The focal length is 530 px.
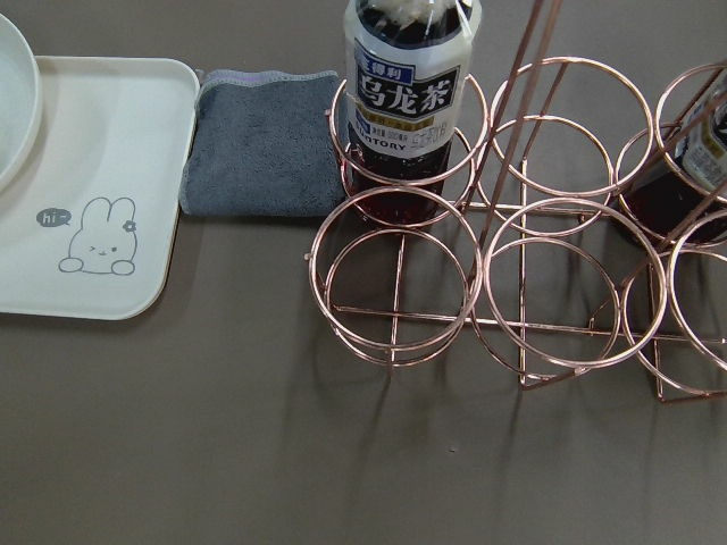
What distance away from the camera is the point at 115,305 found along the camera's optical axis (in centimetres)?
38.4

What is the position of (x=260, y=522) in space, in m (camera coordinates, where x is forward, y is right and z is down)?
(0.337, -0.067, 0.162)

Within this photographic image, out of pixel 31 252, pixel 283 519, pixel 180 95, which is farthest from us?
pixel 180 95

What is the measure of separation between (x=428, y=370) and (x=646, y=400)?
0.14 metres

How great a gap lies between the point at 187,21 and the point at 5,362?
1.031ft

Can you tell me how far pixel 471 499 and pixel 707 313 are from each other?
20.5cm

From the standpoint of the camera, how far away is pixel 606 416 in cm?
34.4

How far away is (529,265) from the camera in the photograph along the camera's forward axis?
1.239 feet

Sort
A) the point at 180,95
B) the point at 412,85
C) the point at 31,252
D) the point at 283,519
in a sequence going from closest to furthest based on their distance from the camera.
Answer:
the point at 412,85
the point at 283,519
the point at 31,252
the point at 180,95

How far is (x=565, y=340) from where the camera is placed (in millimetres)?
361

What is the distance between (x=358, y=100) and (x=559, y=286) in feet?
0.67

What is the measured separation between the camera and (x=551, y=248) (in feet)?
1.25

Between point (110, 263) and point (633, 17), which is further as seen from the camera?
point (633, 17)

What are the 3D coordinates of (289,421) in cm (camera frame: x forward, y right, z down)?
(35.5, -5.1, 10.2)

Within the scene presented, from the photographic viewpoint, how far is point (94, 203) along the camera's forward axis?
1.342 feet

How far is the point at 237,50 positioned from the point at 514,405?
0.36 m

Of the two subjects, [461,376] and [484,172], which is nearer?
[461,376]

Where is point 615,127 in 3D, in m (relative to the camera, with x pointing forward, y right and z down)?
(0.405, 0.193, -0.111)

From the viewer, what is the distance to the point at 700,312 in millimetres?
362

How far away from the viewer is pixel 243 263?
1.280 ft

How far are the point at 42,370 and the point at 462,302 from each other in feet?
0.99

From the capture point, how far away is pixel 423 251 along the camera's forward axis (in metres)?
0.38
